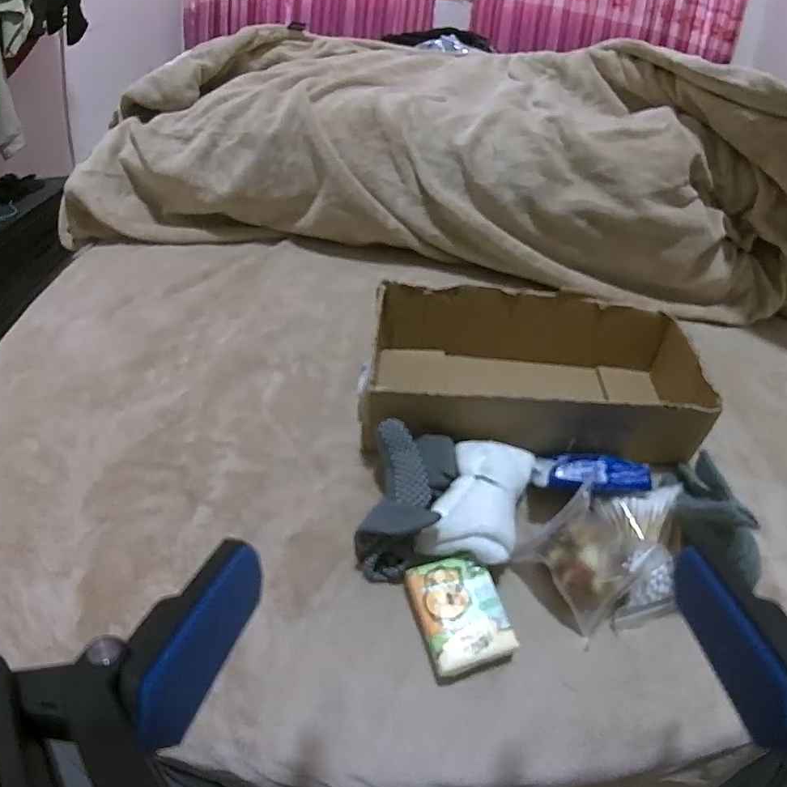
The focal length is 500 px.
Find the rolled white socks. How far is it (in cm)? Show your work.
Position in the image: (481, 504)
Endpoints: (441, 493), (517, 512)
Span in the image = √((517 − 441)² + (512 − 493)²) = 78 px
Physical span ≈ 4.6 cm
Depth = focal length × physical span / span in the image = 500 × 4.6 / 78 = 29.5 cm
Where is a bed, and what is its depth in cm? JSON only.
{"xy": [145, 411], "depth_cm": 33.2}
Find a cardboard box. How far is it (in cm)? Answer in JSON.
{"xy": [704, 391], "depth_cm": 35.0}
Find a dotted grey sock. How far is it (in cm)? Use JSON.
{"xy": [400, 468], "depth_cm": 29.4}
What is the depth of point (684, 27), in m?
1.972
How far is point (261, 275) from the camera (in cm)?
48.5
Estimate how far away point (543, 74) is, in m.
0.611
